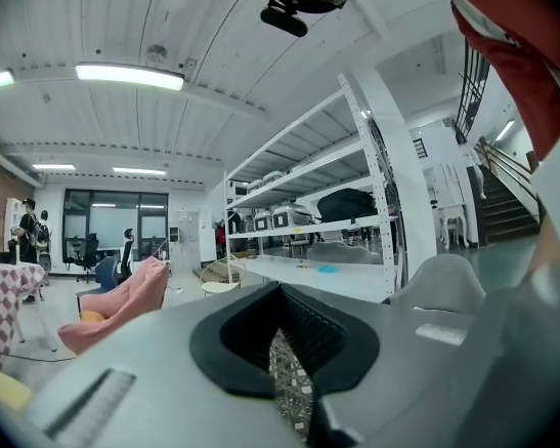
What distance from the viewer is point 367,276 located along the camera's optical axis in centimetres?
81.1

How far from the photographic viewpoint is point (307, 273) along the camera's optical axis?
113.2cm

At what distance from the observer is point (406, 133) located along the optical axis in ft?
2.656

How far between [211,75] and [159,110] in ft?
2.950

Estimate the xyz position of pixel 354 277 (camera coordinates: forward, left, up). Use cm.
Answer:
(85.4, -44.1, -32.1)

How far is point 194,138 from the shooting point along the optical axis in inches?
90.49

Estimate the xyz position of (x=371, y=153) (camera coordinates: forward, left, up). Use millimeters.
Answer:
(571, -398, 297)

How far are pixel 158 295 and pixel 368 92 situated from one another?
2006 millimetres

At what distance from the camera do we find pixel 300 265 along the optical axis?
1.341m

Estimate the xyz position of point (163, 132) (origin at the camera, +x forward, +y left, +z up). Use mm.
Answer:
(1868, 1909, 1453)

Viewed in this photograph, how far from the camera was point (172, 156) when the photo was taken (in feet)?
8.353

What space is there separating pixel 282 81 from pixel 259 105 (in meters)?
0.515

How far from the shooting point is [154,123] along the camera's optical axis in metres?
1.592

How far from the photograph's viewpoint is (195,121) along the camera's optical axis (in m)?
1.892

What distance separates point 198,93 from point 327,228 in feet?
6.789

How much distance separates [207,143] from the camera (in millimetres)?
2538

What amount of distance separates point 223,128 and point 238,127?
0.256 meters
